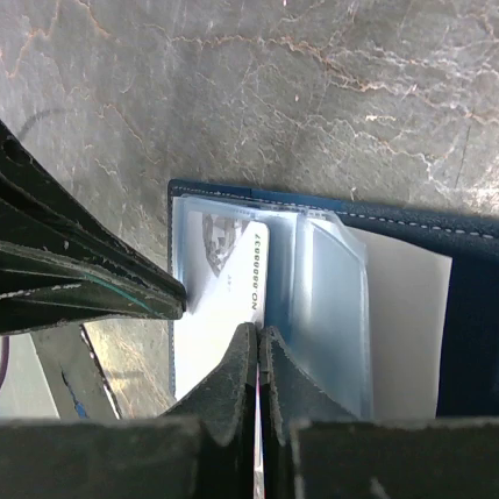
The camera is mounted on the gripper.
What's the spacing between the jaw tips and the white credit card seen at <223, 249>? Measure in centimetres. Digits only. 3.5
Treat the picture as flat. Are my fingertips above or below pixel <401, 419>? above
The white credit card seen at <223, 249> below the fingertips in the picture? no
